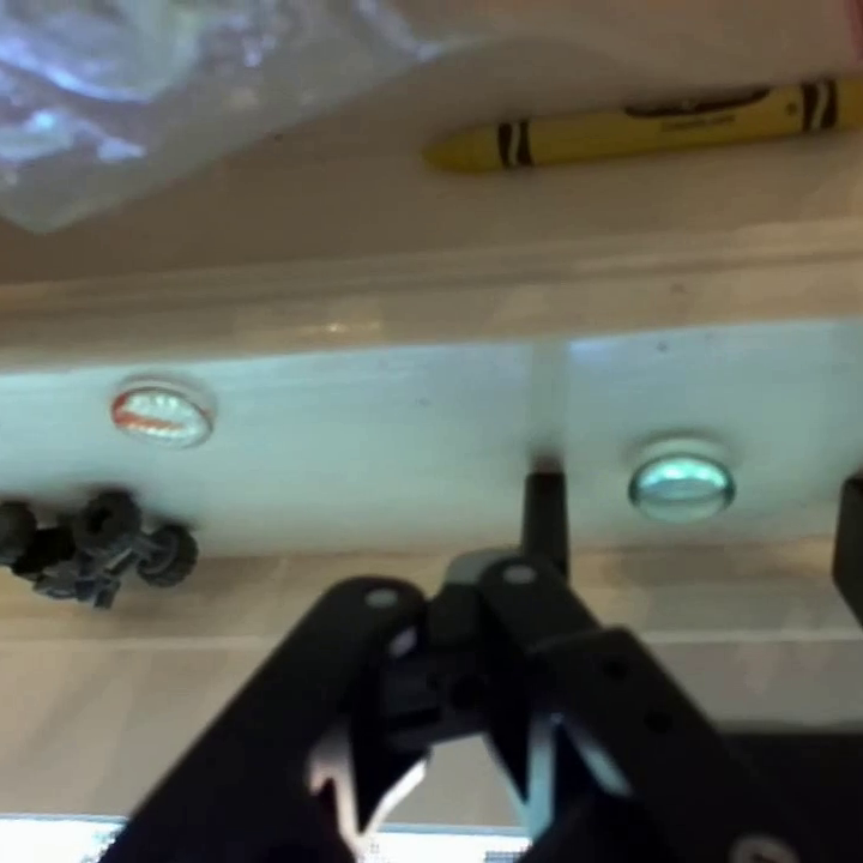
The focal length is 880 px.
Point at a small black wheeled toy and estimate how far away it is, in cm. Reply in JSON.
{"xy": [88, 549], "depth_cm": 17.5}
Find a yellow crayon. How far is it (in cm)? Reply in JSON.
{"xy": [653, 125], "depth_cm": 17.4}
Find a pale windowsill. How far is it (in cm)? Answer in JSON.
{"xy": [388, 450], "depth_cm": 15.7}
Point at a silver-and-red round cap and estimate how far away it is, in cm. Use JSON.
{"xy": [163, 415], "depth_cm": 14.6}
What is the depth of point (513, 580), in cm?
12.2
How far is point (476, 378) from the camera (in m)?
0.14
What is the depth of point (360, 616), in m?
0.11
